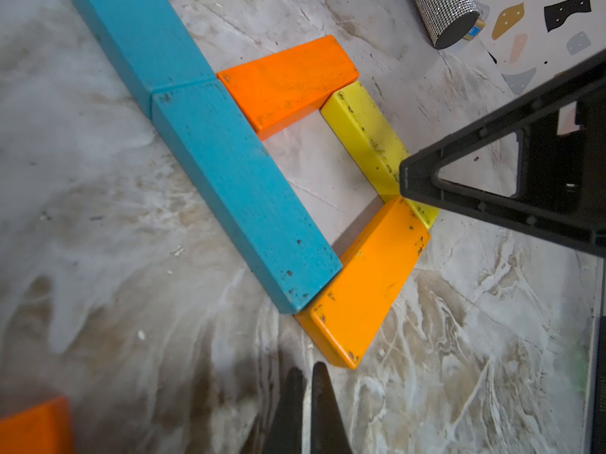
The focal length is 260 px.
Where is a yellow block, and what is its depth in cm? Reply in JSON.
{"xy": [351, 112], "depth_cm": 13.8}
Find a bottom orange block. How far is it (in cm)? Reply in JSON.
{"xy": [35, 431], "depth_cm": 5.8}
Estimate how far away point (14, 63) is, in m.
0.084
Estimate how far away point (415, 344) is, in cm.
13.3
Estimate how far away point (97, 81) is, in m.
0.094
